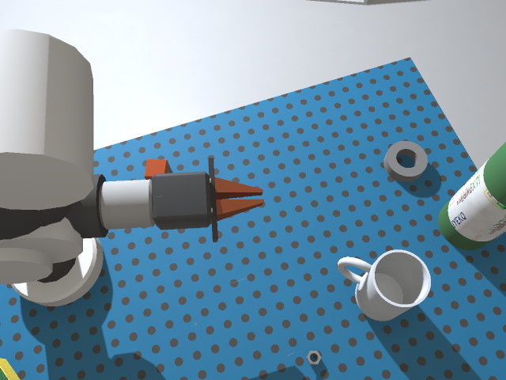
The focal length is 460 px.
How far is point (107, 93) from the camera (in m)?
1.730
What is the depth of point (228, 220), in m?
0.669
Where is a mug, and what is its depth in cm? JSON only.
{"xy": [391, 280], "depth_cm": 62.4}
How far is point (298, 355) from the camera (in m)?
0.592
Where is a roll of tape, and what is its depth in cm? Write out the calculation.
Location: (409, 152)
Endpoints: (387, 152), (423, 170)
Size in pixels = sqrt((423 - 387)^2 + (170 - 152)^2) = 40 px
True size: about 5.7 cm
Distance from the camera = focal length * true size / size in pixels = 460 * 5.7 / 40 = 65.5 cm
